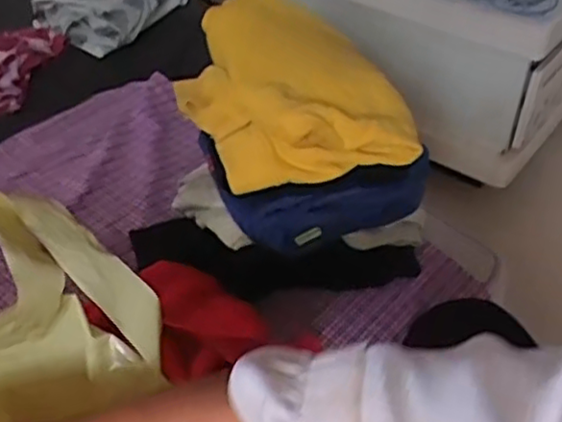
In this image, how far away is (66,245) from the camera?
1.306ft

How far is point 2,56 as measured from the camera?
3.266ft

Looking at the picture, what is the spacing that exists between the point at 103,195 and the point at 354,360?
56.0 centimetres

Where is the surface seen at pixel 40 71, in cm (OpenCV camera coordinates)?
(-36.1, -20.9, 102.6)

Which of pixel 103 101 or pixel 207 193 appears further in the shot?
pixel 103 101

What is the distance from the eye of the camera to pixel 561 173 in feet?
4.739

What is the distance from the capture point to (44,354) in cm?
42.9

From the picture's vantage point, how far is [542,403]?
0.737ft

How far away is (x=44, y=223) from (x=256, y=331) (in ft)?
0.774

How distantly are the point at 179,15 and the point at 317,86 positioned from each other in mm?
735

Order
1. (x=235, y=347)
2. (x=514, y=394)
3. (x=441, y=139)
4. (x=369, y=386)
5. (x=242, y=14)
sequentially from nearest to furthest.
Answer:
(x=514, y=394), (x=369, y=386), (x=235, y=347), (x=242, y=14), (x=441, y=139)

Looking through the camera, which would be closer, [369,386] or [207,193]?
[369,386]

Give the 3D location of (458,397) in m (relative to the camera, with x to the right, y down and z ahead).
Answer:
(0.066, 0.069, 0.253)

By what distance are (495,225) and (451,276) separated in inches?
33.76

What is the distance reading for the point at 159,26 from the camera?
1273mm

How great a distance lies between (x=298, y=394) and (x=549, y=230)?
4.568ft

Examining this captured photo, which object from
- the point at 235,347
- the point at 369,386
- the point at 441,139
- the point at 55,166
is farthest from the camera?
the point at 441,139

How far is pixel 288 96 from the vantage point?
56.7cm

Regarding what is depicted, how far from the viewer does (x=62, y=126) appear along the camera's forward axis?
937 millimetres

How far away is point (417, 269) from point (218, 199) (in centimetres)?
22.4

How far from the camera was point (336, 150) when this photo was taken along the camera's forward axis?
57.4 centimetres

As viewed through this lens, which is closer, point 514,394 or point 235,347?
point 514,394

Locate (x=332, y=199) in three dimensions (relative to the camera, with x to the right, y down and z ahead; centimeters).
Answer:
(4.6, -1.0, 60.5)
